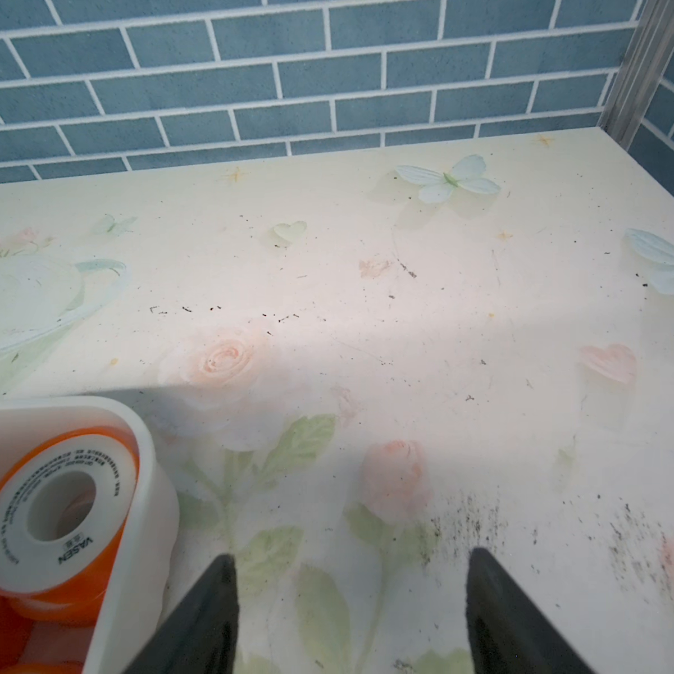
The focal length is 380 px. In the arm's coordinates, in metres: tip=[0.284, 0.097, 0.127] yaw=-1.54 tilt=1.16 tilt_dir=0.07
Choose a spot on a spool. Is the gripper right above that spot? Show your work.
Spool: at (53, 513)
Spot straight below the gripper: (365, 628)
Gap right in the picture ≈ -0.152 m
Gap up in the picture ≈ 0.040 m
Picture right, in the arm's axes = (cos(yaw), sin(yaw)) = (cos(-1.54), sin(-1.54)) = (0.031, -1.000)
Picture up, in the arm's axes = (-sin(yaw), cos(yaw)) = (1.000, 0.031)
Move = gap right × picture right + gap up × picture up = -0.152 × (0.031, -1.000) + 0.040 × (1.000, 0.031) = (0.035, 0.153) m
Target = tip + move = (0.284, 0.097) + (0.035, 0.153) = (0.319, 0.250) m
Distance to move = √(0.035² + 0.153²) = 0.157 m
Lined up (within 0.02 m)? 0.157 ≥ 0.02, so no
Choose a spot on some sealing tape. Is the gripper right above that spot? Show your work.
Sealing tape: at (80, 614)
Spot straight below the gripper: (365, 628)
Gap right in the picture ≈ -0.133 m
Gap up in the picture ≈ 0.003 m
Picture right, in the arm's axes = (cos(yaw), sin(yaw)) = (cos(-1.54), sin(-1.54)) = (0.031, -1.000)
Picture up, in the arm's axes = (-sin(yaw), cos(yaw)) = (1.000, 0.031)
Move = gap right × picture right + gap up × picture up = -0.133 × (0.031, -1.000) + 0.003 × (1.000, 0.031) = (-0.001, 0.133) m
Target = tip + move = (0.284, 0.097) + (-0.001, 0.133) = (0.283, 0.230) m
Distance to move = √((-0.001)² + 0.133²) = 0.133 m
Lined up (within 0.02 m)? 0.133 ≥ 0.02, so no
